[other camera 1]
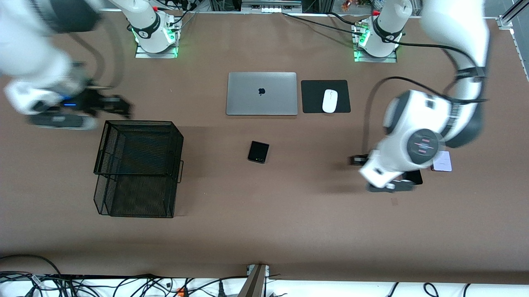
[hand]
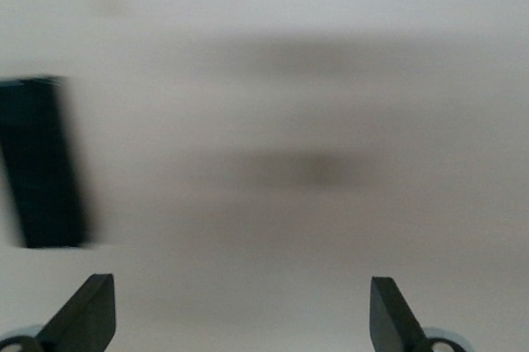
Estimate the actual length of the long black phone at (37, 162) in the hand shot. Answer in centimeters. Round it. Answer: It measures roughly 16 cm.
